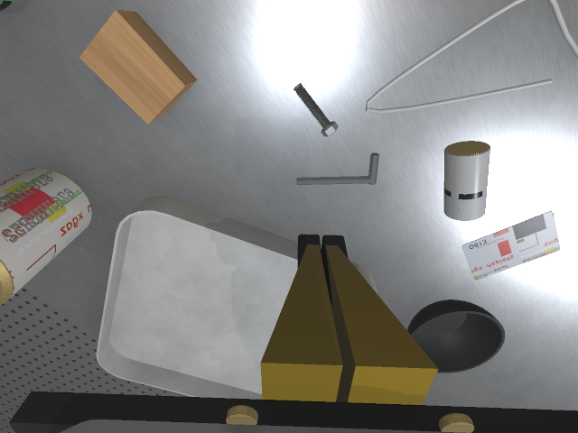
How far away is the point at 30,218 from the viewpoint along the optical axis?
9.74 inches

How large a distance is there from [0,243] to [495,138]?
391 millimetres

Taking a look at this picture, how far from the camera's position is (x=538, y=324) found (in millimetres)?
382

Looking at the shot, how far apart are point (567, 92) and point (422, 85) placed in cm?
11.5

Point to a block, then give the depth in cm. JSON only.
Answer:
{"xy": [137, 65], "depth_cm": 22.2}

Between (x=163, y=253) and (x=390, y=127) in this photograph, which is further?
(x=163, y=253)

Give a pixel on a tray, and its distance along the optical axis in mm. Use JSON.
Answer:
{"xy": [194, 299], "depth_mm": 375}

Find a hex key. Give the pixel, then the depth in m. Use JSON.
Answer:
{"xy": [346, 179], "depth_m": 0.287}

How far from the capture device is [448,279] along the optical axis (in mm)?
351

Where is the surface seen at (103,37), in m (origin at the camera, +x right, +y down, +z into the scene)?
(-0.125, -0.121, 0.214)

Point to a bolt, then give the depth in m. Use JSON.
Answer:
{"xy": [316, 111], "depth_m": 0.255}

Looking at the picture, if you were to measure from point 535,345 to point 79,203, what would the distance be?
0.546 meters

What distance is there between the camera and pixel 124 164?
0.293 meters

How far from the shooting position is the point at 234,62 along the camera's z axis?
0.247m

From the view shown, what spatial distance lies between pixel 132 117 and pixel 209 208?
0.104 m

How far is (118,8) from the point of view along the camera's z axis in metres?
0.231

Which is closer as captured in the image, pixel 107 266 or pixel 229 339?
pixel 107 266

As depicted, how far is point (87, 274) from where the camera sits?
0.364 meters

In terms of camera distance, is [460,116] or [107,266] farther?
[107,266]

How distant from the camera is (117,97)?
10.36 inches

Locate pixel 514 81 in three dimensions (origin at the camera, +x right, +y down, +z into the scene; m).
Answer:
(0.176, -0.106, 0.248)

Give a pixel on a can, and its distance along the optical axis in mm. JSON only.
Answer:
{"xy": [37, 224], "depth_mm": 251}

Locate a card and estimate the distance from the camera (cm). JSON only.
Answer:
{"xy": [513, 245], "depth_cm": 32.5}
